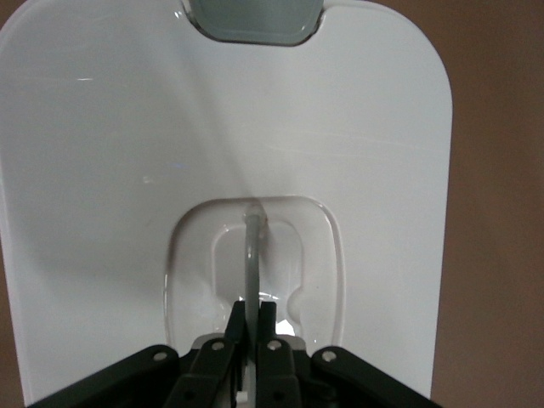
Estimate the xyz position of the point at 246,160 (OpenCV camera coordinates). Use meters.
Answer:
(-0.015, -0.026, 0.178)

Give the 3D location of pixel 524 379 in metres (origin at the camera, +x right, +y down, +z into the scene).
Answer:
(0.358, 0.246, 0.469)

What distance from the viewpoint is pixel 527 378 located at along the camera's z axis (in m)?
0.47

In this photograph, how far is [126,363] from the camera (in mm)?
107

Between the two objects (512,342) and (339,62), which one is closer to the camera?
(339,62)

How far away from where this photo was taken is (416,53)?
182 millimetres

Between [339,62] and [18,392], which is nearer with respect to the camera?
[339,62]

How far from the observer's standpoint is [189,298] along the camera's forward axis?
0.601ft

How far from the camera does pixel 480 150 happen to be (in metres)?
0.44

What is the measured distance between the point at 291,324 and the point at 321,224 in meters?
0.06

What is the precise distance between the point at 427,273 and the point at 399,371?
0.06 meters

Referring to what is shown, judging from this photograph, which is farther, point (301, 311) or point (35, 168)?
point (301, 311)

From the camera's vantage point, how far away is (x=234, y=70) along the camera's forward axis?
0.17 metres

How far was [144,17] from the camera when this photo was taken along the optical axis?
157 mm

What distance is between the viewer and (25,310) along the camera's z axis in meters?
0.16

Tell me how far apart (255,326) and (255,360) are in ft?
0.07

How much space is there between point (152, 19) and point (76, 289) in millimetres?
139

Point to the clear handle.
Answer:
(252, 255)
